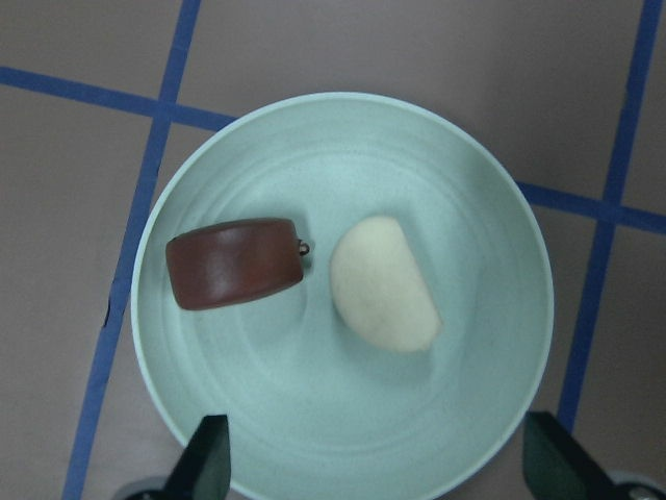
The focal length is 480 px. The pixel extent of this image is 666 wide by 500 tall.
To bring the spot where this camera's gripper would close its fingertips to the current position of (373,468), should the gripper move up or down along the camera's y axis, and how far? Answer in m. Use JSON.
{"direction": "down", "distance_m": 0.050}

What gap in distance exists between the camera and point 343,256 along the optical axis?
220 millimetres

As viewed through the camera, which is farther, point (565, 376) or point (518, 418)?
point (565, 376)

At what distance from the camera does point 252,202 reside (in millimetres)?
249

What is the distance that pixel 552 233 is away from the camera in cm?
25.0

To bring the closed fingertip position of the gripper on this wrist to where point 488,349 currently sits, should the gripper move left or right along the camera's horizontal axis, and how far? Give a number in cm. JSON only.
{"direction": "right", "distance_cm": 6.4}

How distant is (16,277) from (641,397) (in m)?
0.33

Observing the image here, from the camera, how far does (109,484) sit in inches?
9.87

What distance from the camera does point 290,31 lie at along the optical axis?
25.5cm

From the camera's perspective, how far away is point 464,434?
0.23 m

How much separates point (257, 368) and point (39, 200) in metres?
0.15

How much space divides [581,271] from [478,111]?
0.10m

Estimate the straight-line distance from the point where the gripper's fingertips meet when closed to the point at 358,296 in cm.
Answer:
6.9

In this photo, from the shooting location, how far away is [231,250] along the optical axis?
211 mm

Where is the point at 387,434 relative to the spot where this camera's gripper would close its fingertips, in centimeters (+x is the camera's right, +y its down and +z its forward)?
(1.4, 3.6, 8.3)

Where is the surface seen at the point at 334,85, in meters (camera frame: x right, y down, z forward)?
(-0.002, -0.086, 0.253)

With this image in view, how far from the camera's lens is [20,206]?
255 mm

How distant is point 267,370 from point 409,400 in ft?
0.24

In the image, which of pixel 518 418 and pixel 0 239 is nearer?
pixel 518 418

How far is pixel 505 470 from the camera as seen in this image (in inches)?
9.73

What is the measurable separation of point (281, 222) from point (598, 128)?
172mm

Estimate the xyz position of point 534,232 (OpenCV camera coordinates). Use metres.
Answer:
(0.092, -0.008, 0.225)

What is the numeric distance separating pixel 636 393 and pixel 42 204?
1.070 ft

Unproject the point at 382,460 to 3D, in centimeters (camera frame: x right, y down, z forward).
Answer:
(2.2, 10.5, 24.0)

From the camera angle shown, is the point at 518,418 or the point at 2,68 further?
the point at 2,68
